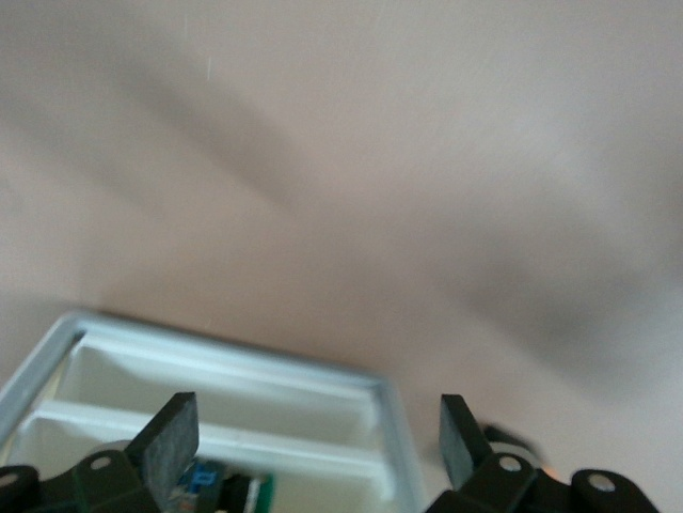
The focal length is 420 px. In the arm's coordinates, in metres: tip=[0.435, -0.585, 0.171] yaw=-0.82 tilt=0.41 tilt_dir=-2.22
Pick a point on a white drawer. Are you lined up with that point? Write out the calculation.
White drawer: pixel (228, 363)
Spot straight below the gripper: (314, 234)
Offset right in the image ~ -0.078 m
Offset up in the image ~ -0.109 m
Image right, in the arm's axes = (cos(yaw), sin(yaw)) = (cos(-0.82), sin(-0.82)) = (0.682, -0.731)
Image up, in the arm's axes = (-sin(yaw), cos(yaw)) = (0.731, 0.682)
Move = offset right * image right + offset up * image up = -0.078 * (0.682, -0.731) + (-0.109) * (0.731, 0.682) = (-0.133, -0.017) m
Goal = tip + move = (0.435, -0.585) + (-0.133, -0.017) = (0.302, -0.602) m
Length of the move = sqrt((-0.133)**2 + (-0.017)**2) = 0.134 m
Lined up (within 0.02 m)? 0.134 >= 0.02, so no
